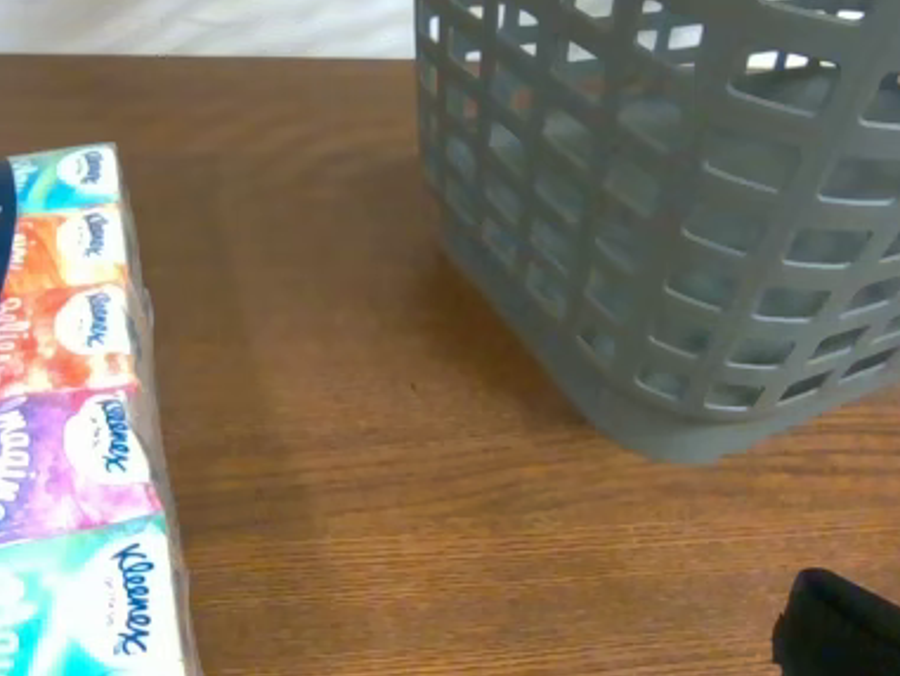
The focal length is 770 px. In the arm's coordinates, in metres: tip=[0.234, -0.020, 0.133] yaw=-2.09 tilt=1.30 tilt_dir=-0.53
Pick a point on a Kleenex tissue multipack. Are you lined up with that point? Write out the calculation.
Kleenex tissue multipack: at (31, 511)
Going straight down, the gripper lands: below the picture
Gap right in the picture ~ -0.094 m
Gap up in the picture ~ 0.073 m
Picture right, in the arm's axes = (cos(yaw), sin(yaw)) = (cos(-2.09), sin(-2.09)) = (-0.496, -0.868)
Picture up, in the arm's axes = (-sin(yaw), cos(yaw)) = (0.868, -0.496)
Move = gap right * picture right + gap up * picture up = -0.094 * (-0.496, -0.868) + 0.073 * (0.868, -0.496) = (0.110, 0.045) m
Target = tip + move = (0.234, -0.020) + (0.110, 0.045) = (0.344, 0.025) m
Length of the move = sqrt(0.110**2 + 0.045**2) = 0.119 m
Lined up (within 0.02 m)? 0.119 >= 0.02, so no
